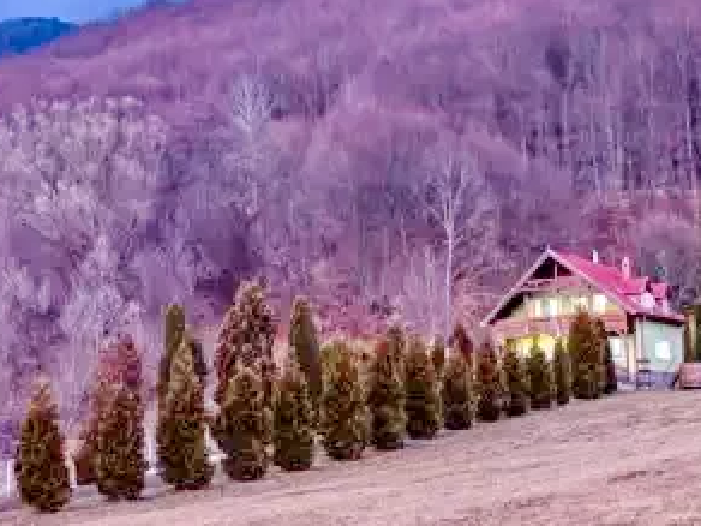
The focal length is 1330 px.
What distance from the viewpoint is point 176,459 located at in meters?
27.9

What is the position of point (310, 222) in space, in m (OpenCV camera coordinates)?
(-2.29, -2.28, 75.31)

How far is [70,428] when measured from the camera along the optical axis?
41.6m

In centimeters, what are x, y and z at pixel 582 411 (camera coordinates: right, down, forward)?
(627, 412, 3827)

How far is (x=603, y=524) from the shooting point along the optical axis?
16762mm

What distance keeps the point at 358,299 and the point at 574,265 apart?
67.4 feet

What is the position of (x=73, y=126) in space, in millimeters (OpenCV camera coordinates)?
(-14966, -7431, 70959)

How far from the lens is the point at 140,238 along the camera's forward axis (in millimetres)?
69207

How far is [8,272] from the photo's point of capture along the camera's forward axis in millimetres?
61768

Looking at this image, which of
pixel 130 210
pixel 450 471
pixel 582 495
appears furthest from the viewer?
pixel 130 210

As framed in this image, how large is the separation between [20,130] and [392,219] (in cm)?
2155

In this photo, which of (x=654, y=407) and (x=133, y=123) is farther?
(x=133, y=123)

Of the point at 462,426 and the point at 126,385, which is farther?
the point at 462,426

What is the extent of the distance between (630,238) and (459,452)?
51.0 meters

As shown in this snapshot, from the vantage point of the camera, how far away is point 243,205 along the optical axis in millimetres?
75090

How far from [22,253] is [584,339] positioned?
34.6 metres

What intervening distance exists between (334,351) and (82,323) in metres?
18.8

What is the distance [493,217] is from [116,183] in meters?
21.0

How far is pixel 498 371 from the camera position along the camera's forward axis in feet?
127

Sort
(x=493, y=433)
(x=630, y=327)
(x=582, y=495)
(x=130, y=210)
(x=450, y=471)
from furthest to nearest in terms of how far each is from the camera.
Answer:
(x=130, y=210)
(x=630, y=327)
(x=493, y=433)
(x=450, y=471)
(x=582, y=495)

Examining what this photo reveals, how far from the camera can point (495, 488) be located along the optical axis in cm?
2189

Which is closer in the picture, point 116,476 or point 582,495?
point 582,495

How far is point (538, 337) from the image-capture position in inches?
1928
